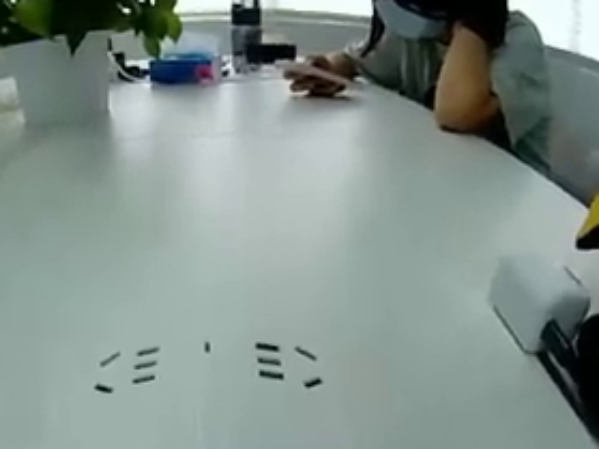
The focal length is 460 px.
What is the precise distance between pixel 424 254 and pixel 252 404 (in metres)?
0.192

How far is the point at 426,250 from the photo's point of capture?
11.43 inches

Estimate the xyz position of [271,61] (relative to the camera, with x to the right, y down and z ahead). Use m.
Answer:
(-0.058, -0.430, 1.146)

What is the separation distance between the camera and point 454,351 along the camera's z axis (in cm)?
20.3

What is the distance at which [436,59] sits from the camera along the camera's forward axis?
81.0 centimetres

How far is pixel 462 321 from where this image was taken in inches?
8.89

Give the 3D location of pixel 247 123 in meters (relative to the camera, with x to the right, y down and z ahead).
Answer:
(-0.060, -0.125, 0.552)

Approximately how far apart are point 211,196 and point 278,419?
240 millimetres

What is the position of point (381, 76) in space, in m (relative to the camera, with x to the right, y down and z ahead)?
(0.186, -0.323, 0.949)

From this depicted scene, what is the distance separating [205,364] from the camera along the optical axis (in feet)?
0.406

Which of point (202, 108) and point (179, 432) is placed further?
point (202, 108)

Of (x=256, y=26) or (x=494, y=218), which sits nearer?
(x=494, y=218)

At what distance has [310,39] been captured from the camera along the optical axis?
76.87 inches

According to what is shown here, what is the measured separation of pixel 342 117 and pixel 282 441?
0.550 metres

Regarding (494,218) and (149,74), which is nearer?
(494,218)

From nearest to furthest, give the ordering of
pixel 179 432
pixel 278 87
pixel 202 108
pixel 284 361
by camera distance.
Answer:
pixel 179 432 < pixel 284 361 < pixel 202 108 < pixel 278 87

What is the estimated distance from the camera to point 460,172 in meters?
0.449

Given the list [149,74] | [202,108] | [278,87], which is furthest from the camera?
[149,74]

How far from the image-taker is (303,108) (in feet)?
2.156

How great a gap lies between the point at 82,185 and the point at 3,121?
0.410m

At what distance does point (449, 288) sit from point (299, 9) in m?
1.995

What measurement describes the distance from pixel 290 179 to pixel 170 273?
6.54 inches

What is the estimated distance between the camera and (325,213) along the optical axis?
0.325 m
